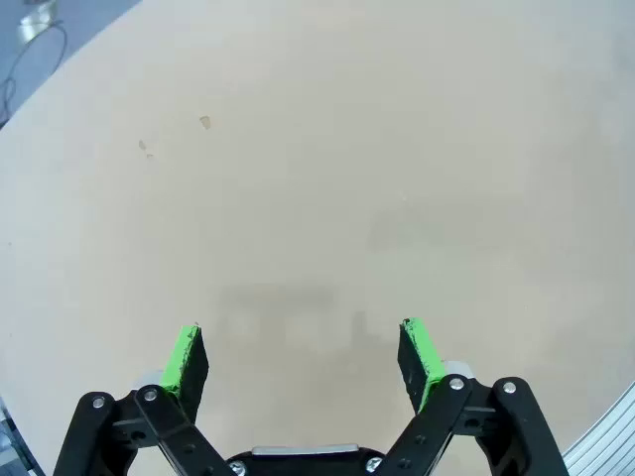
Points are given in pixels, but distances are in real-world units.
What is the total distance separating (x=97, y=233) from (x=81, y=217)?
26mm

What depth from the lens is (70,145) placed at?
0.916 ft

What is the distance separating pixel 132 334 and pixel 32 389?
16.2cm

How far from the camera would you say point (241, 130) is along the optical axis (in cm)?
26.5

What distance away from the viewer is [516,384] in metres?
0.092

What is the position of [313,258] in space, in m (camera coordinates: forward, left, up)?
(0.252, 0.003, -0.011)

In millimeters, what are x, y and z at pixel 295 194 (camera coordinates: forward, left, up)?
(257, 16, 35)

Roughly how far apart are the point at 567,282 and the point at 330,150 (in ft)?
0.702

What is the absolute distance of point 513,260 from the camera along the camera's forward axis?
9.48 inches

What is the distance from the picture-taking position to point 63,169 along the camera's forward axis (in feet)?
0.911

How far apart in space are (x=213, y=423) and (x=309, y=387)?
0.083 m

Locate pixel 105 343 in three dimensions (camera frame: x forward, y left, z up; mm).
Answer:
(259, 178, -85)

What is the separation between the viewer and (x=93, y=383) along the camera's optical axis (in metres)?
0.257

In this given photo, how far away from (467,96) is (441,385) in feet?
0.782

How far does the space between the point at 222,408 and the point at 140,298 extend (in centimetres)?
10.7

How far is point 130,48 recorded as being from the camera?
28.4cm

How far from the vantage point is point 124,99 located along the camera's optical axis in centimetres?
27.8

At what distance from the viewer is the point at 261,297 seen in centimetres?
25.3
